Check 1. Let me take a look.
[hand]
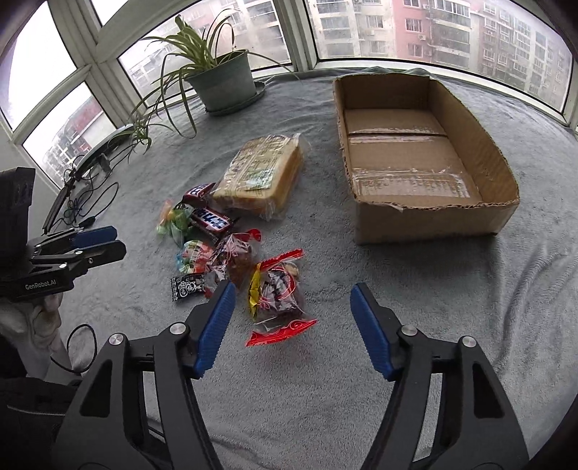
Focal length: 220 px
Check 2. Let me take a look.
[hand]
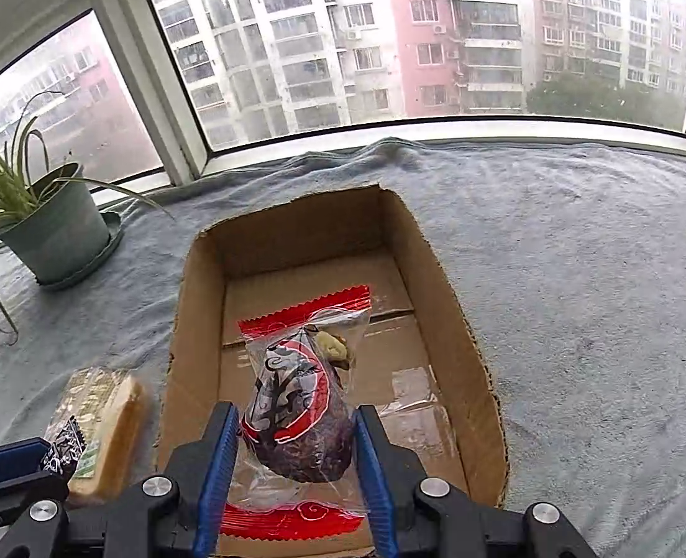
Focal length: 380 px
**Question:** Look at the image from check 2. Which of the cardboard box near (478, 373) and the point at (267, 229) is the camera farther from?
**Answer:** the point at (267, 229)

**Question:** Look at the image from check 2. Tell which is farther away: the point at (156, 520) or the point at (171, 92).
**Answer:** the point at (171, 92)

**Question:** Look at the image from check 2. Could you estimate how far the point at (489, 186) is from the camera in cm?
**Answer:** 40.3 cm

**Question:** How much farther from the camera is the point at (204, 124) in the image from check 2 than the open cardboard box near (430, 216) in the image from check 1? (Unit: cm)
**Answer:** 34.8 cm

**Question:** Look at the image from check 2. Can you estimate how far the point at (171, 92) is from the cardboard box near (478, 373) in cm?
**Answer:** 47.4 cm

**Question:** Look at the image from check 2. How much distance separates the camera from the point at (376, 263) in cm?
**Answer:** 32.8 cm

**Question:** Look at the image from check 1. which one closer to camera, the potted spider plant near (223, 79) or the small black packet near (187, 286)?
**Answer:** the small black packet

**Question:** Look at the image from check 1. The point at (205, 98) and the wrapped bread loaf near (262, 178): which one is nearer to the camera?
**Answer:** the wrapped bread loaf near (262, 178)

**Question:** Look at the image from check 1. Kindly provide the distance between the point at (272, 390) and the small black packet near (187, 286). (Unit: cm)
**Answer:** 13.4 cm

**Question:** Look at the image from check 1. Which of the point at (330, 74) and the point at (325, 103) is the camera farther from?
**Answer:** the point at (330, 74)

